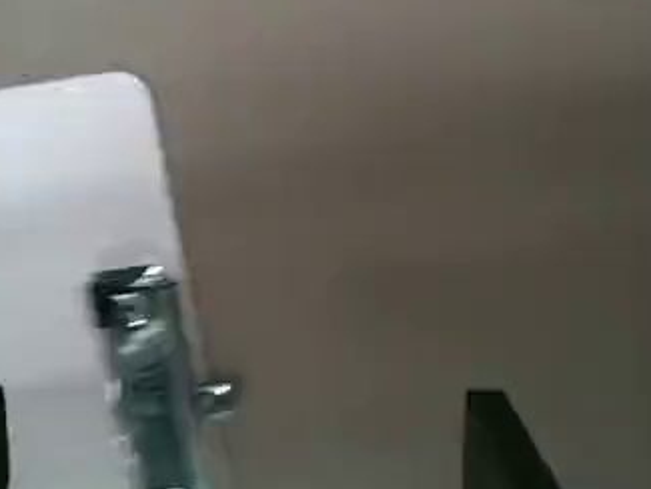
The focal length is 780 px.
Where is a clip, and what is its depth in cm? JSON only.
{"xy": [149, 403], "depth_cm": 25.7}
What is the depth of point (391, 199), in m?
0.244
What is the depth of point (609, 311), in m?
0.249
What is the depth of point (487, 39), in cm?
23.4
